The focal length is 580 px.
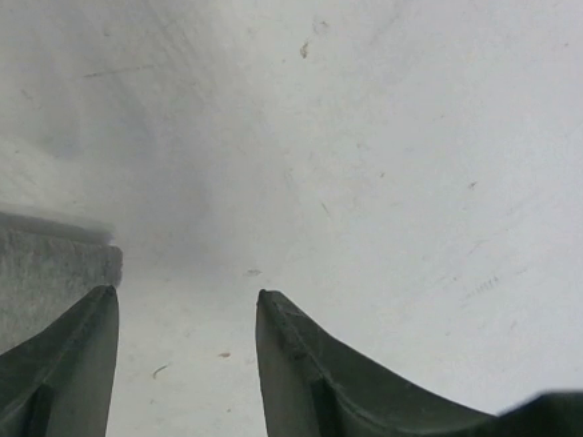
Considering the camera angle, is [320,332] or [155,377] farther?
[155,377]

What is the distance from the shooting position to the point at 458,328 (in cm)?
31.7

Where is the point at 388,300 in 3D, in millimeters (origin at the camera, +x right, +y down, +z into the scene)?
(42, 37, 270)

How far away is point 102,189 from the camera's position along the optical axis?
6.47 inches

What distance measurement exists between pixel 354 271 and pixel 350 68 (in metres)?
0.094

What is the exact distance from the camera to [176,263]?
0.646 ft

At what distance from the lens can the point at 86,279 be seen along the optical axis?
0.573 ft

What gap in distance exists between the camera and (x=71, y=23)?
5.19 inches

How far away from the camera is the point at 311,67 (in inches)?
6.77

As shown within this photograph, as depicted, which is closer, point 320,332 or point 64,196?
point 320,332

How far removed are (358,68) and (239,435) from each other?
7.66 inches

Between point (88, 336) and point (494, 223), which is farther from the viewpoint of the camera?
point (494, 223)

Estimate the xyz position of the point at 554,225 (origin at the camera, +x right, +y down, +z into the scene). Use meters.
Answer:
(0.120, 0.003, 0.290)

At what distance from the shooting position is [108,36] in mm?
138

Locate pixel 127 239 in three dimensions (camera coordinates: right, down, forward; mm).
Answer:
(-53, 7, 180)

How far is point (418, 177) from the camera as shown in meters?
0.225

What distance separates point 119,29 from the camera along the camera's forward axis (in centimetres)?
13.8

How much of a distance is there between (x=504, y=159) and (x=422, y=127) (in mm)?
51

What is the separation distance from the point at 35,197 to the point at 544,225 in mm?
228

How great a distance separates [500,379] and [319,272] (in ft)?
0.675

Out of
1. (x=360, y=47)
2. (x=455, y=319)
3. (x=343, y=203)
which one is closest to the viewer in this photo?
(x=360, y=47)

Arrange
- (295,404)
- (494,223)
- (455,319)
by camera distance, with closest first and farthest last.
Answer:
(295,404) → (494,223) → (455,319)

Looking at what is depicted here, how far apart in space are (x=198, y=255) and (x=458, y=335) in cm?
17.7
